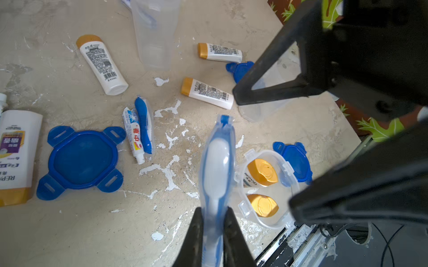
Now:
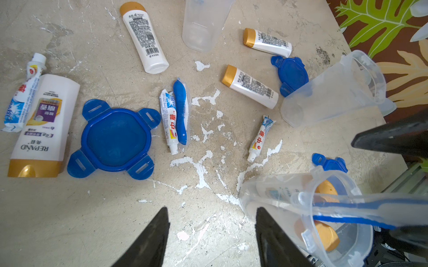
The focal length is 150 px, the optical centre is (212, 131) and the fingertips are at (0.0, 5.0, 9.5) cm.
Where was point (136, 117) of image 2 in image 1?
[101, 136]
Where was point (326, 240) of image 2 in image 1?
[266, 208]
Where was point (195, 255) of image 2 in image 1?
[171, 251]
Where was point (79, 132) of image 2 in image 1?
[45, 159]
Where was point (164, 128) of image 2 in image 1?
[129, 142]
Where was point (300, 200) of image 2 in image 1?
[235, 179]
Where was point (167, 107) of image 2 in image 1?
[130, 123]
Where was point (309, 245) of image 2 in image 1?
[245, 212]
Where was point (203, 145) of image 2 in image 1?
[169, 151]
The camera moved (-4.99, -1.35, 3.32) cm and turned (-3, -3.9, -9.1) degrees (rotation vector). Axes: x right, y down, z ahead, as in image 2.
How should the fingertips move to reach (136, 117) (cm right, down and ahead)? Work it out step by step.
In image 1: (101, 136)
Lens distortion: small
Corrected for the turn = (101, 136) rotated by (3, 3.9, 9.1) degrees = (117, 112)
Disparity in x = 117 - 136 = -19 px
Pixels from centre = 117 - 212 = -95 px
Depth = (focal length * move right - pixels from centre * move ahead) / disparity = (150 * (-4.99) - (-95) * 3.32) / (-19) = (-748.5 - (-315.4)) / (-19) = -433.1 / (-19) = 22.8 cm
Right of the camera = (x - centre x) * depth / focal length = (136 - 212) * 22.8 / 150 = -11.6 cm
Down from the camera = (y - centre y) * depth / focal length = (117 - 131) * 22.8 / 150 = -2.1 cm
Offset = (right, down, depth) - fingertips = (-11.6, -2.1, 22.8) - (0.0, 5.0, 9.5) = (-11.6, -7.1, 13.3) cm
Between the fingers? no
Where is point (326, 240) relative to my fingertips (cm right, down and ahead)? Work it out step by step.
In image 1: (266, 208)
Lens distortion: small
Corrected for the turn = (266, 208) rotated by (3, 3.9, 9.1) degrees = (264, 208)
Disparity in x = 264 - 326 = -62 px
Pixels from centre = 264 - 212 = 52 px
Depth = (focal length * move right - pixels from centre * move ahead) / disparity = (150 * (-4.99) - 52 * 3.32) / (-62) = (-748.5 - 172.64) / (-62) = -921.14 / (-62) = 14.9 cm
Right of the camera: about 11.3 cm
Down from the camera: about 10.1 cm
Offset = (right, down, depth) - fingertips = (11.3, 10.1, 14.9) - (0.0, 5.0, 9.5) = (11.3, 5.1, 5.4) cm
Between the fingers? no
